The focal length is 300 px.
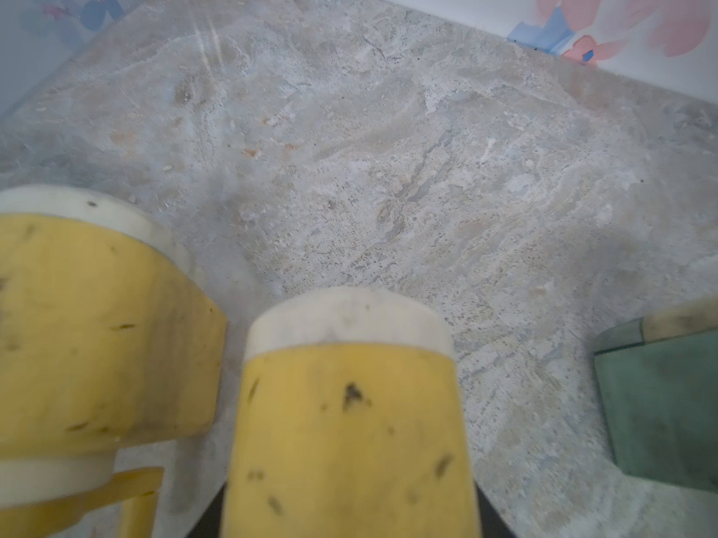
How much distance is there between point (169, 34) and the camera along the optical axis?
23.4 centimetres

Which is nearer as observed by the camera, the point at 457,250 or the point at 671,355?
the point at 671,355

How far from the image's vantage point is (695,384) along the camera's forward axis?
0.11 metres

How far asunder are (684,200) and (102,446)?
32.8 cm

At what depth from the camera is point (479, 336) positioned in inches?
6.27

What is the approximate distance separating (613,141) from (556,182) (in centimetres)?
6.8

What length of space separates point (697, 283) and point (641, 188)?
0.07m

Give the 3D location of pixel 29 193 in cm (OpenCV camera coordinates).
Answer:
(-8.4, -1.8, 7.4)

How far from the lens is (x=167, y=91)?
0.687ft

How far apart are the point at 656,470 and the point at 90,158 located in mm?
320

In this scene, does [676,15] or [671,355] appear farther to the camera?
[676,15]

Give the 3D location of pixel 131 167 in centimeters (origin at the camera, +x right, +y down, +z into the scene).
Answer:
(-14.0, -5.8, 18.1)

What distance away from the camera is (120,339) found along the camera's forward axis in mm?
75

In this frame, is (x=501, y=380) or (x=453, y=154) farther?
(x=453, y=154)

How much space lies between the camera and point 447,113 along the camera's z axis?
8.90 inches

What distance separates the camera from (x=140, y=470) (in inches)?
4.02

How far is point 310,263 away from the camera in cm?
16.7
